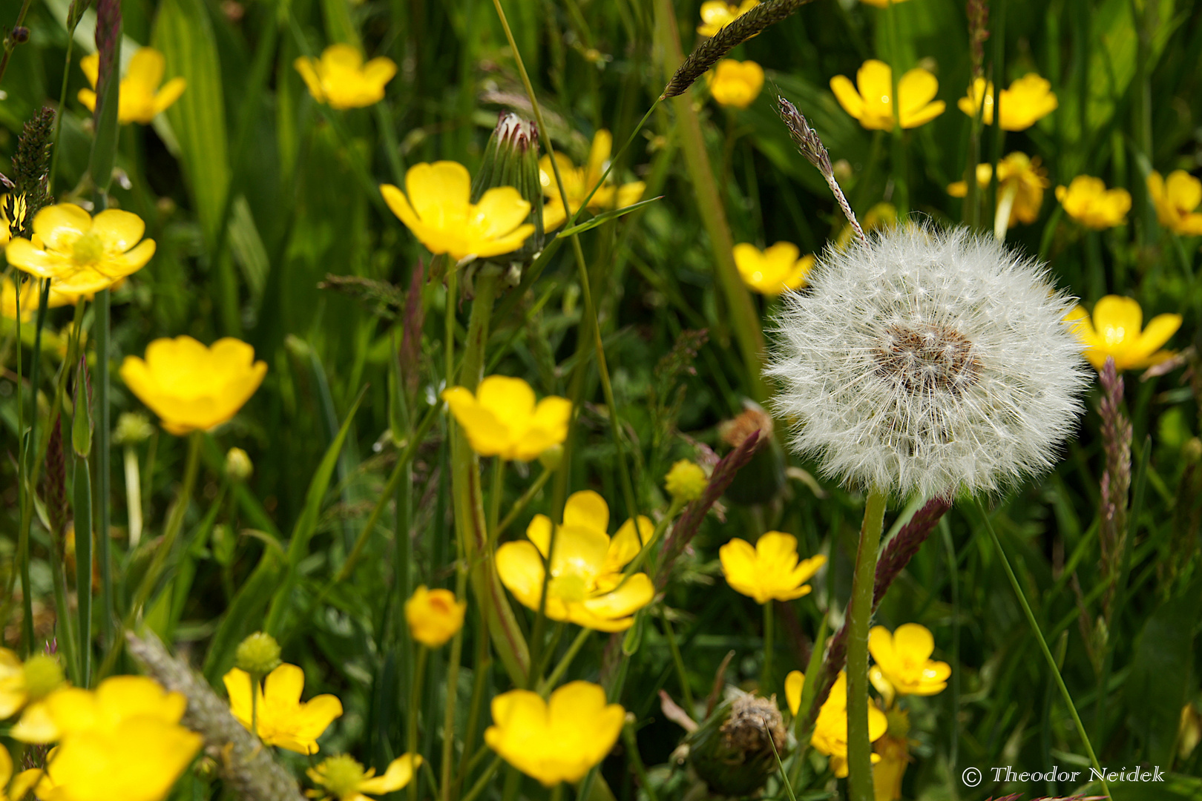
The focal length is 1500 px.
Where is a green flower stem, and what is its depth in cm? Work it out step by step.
Pixel: (473, 495)
Opposite edges: (480, 271), (516, 682)
Size in the image = √((516 − 480)² + (682 − 271)²) = 413 px
Actual size ≈ 6.8 cm
Distance = focal length × actual size / size in the image = 1500 × 6.8 / 413 = 24.7 cm
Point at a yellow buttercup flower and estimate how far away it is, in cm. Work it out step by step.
Pixel: (579, 567)
Opposite edges: (496, 549), (653, 586)
Size in the image = √((653 − 496)² + (586 − 549)²) = 161 px
Actual size ≈ 2.4 cm
Distance = focal length × actual size / size in the image = 1500 × 2.4 / 161 = 22.4 cm
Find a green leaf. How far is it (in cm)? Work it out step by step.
Pixel: (606, 217)
Opposite edges: (559, 234), (662, 196)
Size in the image = √((662 − 559)² + (234 − 196)²) = 110 px
Actual size ≈ 1.7 cm
Distance = focal length × actual size / size in the image = 1500 × 1.7 / 110 = 23.2 cm
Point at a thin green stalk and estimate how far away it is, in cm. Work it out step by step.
Pixel: (83, 554)
Opposite edges: (81, 376), (85, 686)
Size in the image = √((85 − 81)² + (686 − 376)²) = 310 px
Actual size ≈ 4.6 cm
Distance = focal length × actual size / size in the image = 1500 × 4.6 / 310 = 22.3 cm
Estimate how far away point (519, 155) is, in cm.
24.2
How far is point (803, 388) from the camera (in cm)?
24.5
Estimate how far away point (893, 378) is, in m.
0.241
